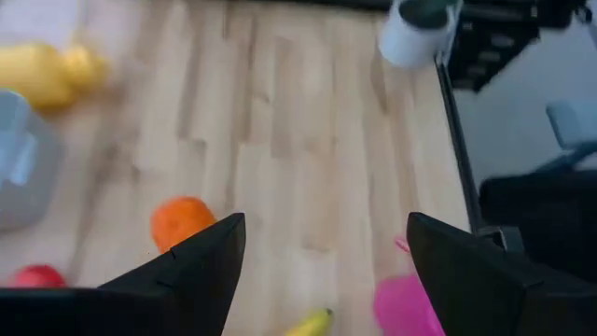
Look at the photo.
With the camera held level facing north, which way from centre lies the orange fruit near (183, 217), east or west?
west

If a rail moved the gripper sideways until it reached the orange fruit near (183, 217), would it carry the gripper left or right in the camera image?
left

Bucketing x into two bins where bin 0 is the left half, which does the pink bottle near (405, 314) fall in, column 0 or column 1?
column 1

